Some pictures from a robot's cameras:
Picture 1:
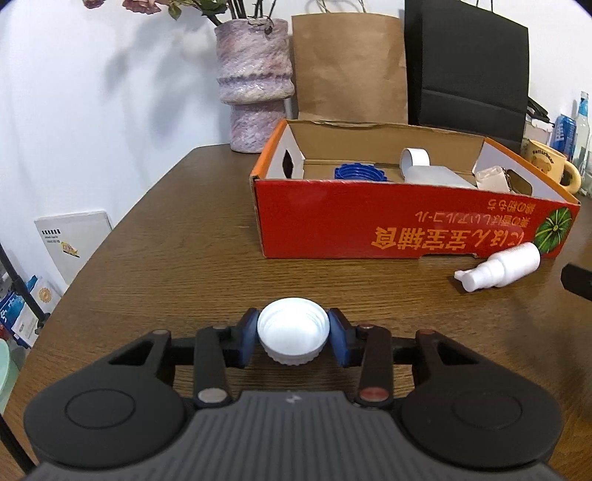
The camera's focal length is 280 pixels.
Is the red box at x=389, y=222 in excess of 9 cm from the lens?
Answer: Yes.
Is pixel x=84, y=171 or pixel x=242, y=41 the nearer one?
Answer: Pixel x=242, y=41.
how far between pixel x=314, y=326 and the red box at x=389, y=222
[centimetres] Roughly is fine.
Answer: Approximately 10 cm.
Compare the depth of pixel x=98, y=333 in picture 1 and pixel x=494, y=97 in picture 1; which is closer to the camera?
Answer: Pixel x=98, y=333 in picture 1.
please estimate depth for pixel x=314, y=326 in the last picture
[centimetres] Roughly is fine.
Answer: Approximately 14 cm.
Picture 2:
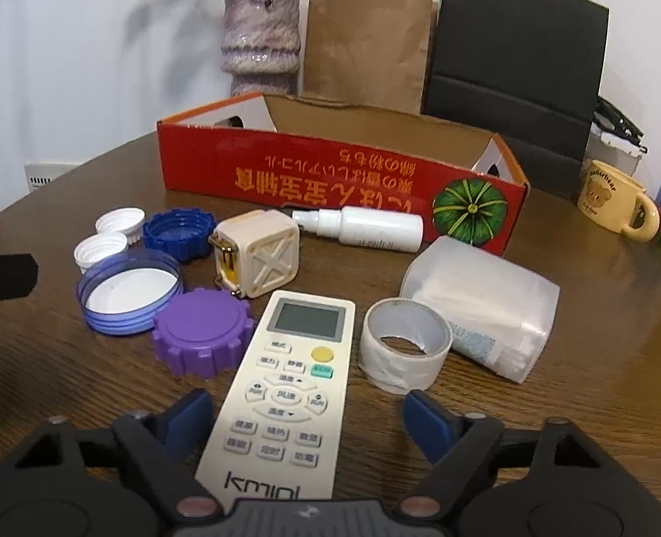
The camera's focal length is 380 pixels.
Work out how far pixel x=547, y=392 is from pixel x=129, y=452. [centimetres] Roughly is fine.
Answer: Approximately 21 cm.
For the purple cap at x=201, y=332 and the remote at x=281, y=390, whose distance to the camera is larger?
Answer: The purple cap.
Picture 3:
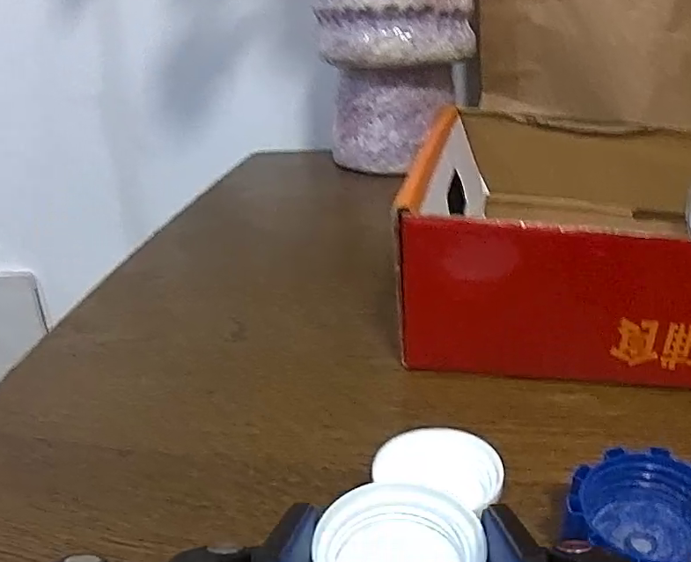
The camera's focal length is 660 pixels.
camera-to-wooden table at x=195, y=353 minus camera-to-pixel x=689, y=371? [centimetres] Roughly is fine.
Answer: Approximately 6 cm.
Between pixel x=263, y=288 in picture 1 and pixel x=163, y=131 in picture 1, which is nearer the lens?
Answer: Pixel x=263, y=288 in picture 1.
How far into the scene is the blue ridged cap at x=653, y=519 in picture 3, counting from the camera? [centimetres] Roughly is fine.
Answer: Approximately 17 cm.
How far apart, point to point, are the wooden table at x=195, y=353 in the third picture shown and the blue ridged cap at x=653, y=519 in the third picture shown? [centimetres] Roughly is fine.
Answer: Approximately 21 cm.
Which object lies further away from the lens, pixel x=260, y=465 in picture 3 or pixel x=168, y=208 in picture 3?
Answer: Pixel x=168, y=208 in picture 3.
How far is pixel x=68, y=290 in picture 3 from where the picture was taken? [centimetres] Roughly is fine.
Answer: Approximately 82 cm.
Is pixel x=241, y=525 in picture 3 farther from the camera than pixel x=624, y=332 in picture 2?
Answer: No.
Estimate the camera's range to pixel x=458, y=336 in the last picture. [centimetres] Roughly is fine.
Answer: Approximately 26 cm.
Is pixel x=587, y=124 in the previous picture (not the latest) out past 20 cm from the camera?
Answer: Yes.
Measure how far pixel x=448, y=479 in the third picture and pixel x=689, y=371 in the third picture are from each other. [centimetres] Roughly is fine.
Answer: Approximately 13 cm.
